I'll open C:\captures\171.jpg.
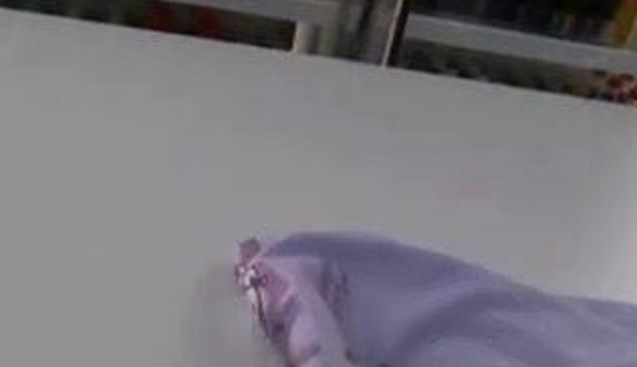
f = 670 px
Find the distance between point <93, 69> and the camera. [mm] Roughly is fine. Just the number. 438
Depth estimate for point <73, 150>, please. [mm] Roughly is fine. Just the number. 344
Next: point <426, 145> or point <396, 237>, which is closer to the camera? point <396, 237>
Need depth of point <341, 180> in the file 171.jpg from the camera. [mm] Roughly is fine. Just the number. 381
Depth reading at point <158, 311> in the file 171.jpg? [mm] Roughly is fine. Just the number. 254
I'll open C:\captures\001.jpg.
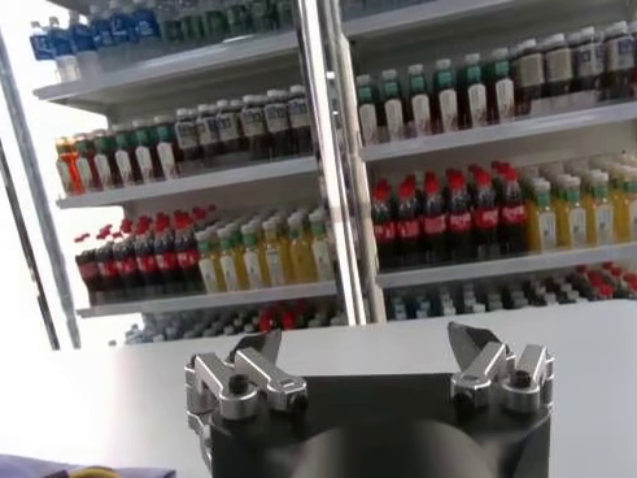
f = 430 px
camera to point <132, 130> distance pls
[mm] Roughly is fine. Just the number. 1361
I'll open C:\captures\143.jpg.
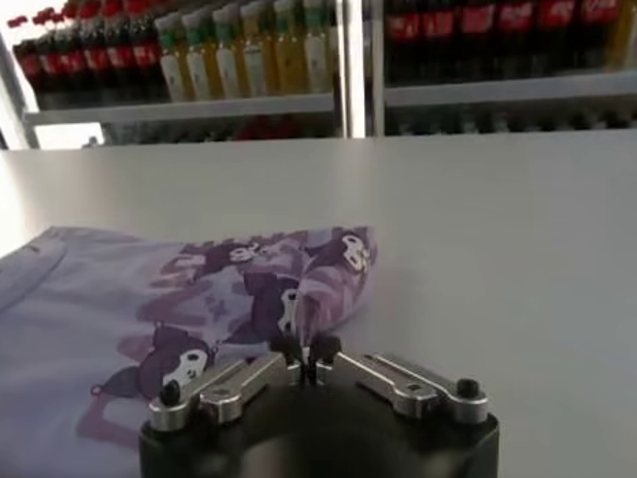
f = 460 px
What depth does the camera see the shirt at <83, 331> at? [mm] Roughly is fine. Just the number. 258
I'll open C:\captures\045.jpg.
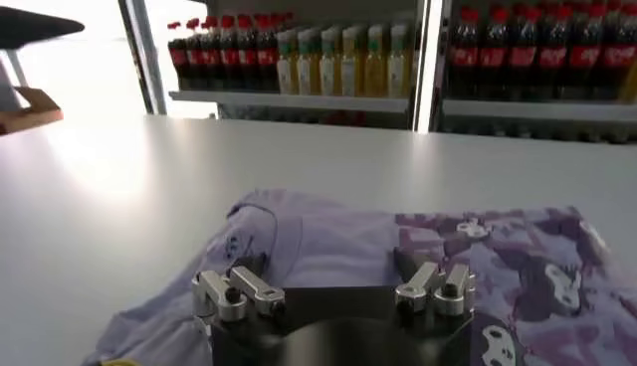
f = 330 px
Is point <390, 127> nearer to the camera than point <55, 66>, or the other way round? point <390, 127>
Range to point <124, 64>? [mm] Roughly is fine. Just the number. 2041
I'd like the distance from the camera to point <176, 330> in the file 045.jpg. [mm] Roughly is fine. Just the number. 212
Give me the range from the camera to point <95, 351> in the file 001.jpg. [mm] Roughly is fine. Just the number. 808
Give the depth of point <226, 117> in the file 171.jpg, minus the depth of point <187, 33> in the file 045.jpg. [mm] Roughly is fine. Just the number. -742
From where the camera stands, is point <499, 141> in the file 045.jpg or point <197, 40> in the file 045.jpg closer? point <499, 141> in the file 045.jpg
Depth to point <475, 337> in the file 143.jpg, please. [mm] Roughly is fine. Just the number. 247
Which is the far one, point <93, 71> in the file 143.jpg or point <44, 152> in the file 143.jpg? point <93, 71> in the file 143.jpg
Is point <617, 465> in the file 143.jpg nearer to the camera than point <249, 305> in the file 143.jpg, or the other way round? point <617, 465> in the file 143.jpg
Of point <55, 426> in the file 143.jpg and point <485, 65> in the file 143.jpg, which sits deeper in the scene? point <485, 65> in the file 143.jpg
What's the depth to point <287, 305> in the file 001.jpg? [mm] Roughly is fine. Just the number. 1445
